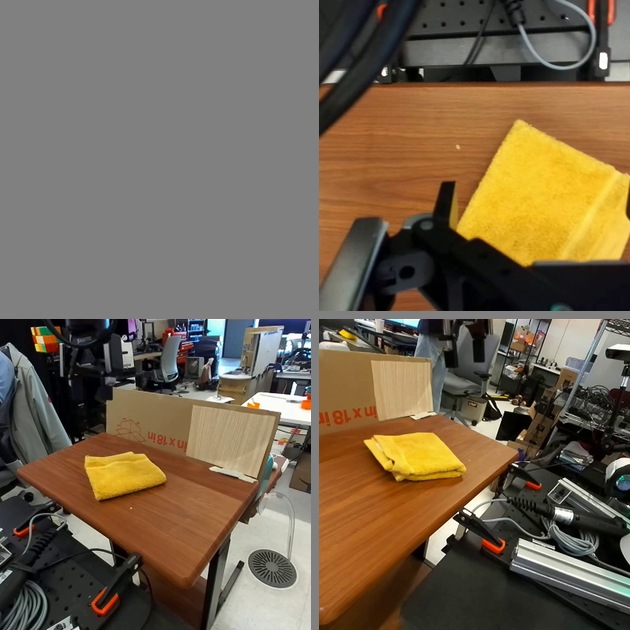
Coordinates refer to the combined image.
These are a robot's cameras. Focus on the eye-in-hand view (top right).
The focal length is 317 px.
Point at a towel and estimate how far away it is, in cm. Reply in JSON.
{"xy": [540, 190], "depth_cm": 37.2}
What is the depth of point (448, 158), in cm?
40.7
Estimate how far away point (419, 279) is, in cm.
11.5
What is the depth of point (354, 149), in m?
0.42
